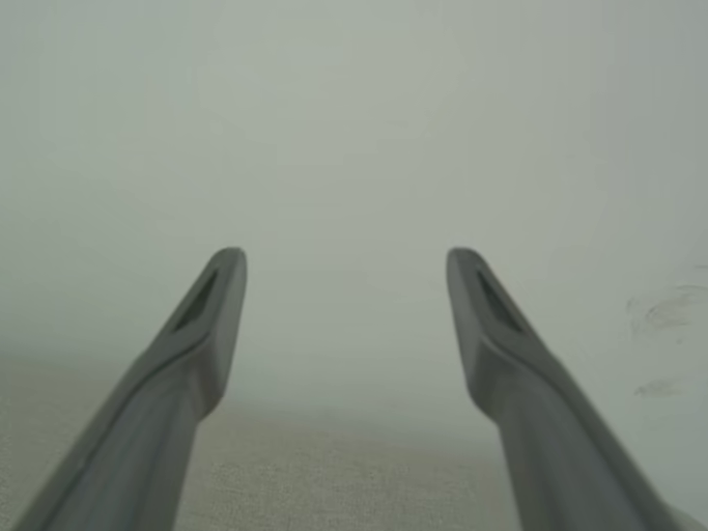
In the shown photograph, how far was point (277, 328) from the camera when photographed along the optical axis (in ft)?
1.912

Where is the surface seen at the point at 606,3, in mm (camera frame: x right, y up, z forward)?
(233, 242, 453)

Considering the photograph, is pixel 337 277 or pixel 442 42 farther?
pixel 337 277

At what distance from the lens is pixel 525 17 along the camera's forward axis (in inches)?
18.19

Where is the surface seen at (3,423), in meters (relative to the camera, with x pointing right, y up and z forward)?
(-0.273, -0.123, 0.387)

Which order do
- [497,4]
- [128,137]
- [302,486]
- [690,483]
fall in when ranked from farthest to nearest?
[690,483] > [128,137] > [497,4] > [302,486]

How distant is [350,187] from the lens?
0.526m

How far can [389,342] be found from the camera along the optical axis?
22.75 inches

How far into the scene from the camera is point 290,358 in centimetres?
59.3

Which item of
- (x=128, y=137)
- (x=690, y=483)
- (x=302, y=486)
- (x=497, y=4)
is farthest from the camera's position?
(x=690, y=483)

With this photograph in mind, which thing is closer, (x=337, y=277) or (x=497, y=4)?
(x=497, y=4)

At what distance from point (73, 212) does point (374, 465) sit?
42.6cm

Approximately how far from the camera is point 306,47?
0.485 metres

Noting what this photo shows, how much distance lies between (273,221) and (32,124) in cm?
28.6

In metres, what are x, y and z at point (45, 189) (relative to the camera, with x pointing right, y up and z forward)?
(-0.351, 0.087, 0.554)

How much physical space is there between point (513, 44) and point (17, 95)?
1.715ft

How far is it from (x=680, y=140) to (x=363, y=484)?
43.3 cm

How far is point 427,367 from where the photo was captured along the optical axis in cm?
58.4

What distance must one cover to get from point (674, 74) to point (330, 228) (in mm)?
365

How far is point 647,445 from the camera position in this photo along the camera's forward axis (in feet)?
1.947

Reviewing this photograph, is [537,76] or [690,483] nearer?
[537,76]

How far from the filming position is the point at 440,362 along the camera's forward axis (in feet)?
1.904

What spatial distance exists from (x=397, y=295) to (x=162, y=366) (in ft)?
1.605
